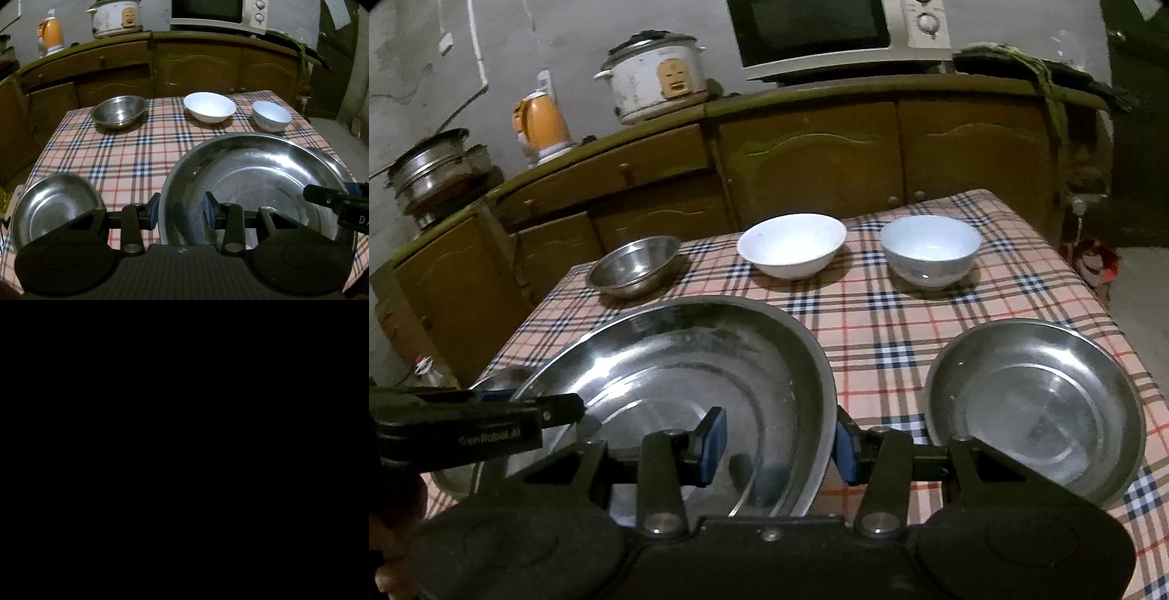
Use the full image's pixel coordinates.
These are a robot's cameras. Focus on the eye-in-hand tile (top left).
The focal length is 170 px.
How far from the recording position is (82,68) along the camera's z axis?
0.597 meters

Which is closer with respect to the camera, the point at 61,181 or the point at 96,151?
the point at 61,181

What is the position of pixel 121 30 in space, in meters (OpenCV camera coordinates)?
(-0.312, -0.636, 0.643)

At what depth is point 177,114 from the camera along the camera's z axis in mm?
528

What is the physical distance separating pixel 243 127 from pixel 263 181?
338 millimetres

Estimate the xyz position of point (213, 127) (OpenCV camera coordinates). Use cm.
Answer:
(8.6, -8.4, 48.3)

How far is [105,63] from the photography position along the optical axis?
23.67 inches

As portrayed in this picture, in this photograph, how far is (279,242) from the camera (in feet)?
0.186

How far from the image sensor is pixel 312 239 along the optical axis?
0.053 metres

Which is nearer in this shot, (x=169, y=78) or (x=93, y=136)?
(x=93, y=136)

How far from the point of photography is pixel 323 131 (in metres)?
1.366

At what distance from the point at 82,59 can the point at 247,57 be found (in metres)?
0.738

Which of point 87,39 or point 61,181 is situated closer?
point 61,181

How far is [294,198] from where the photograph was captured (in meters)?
0.177

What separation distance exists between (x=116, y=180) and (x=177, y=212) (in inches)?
8.83

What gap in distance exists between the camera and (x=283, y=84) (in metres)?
0.743

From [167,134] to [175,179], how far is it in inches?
11.66
